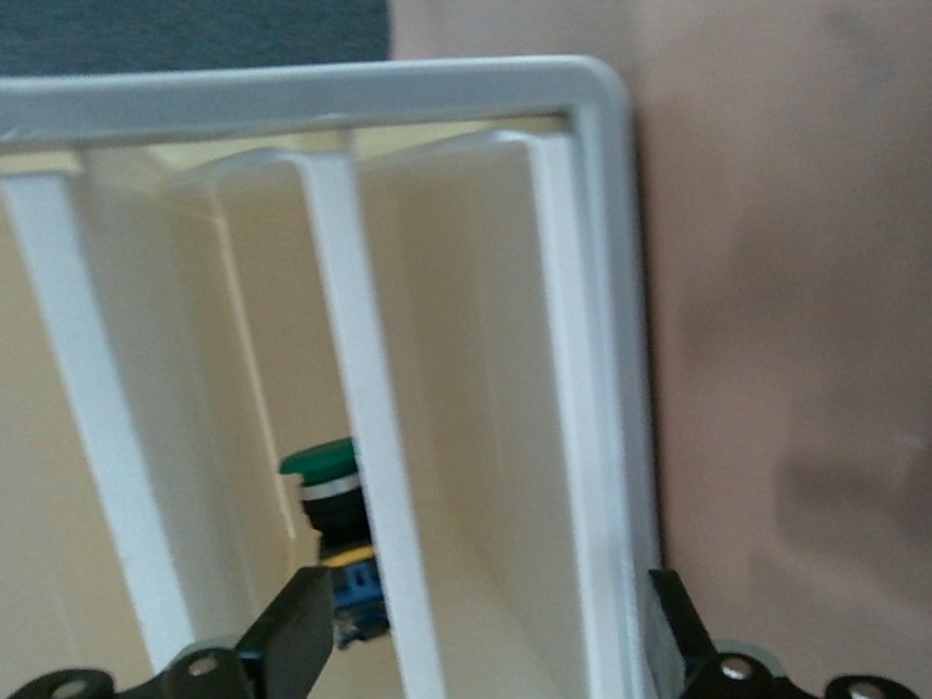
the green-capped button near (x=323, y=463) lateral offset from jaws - 7.7 centimetres to the left
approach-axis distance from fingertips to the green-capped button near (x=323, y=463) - 10.8 centimetres
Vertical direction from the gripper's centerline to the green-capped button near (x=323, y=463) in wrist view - up
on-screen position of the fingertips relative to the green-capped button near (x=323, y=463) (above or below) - below
